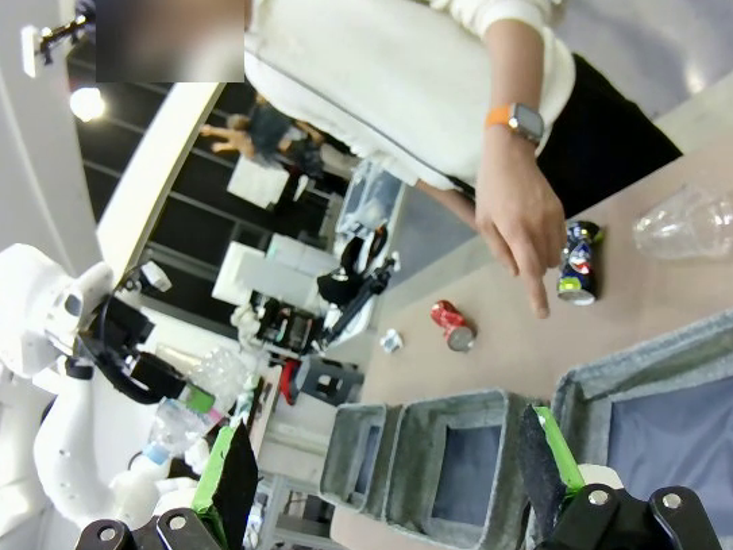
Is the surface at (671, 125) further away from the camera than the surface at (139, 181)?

no

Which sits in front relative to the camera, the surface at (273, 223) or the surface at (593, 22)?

the surface at (593, 22)

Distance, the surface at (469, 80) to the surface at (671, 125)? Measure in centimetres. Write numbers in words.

one hundred fifty-three centimetres

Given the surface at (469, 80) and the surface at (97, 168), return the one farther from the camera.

the surface at (97, 168)

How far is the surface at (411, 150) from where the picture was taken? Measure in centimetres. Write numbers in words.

eighty-two centimetres

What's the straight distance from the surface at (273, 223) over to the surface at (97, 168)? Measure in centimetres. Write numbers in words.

two hundred thirty-five centimetres

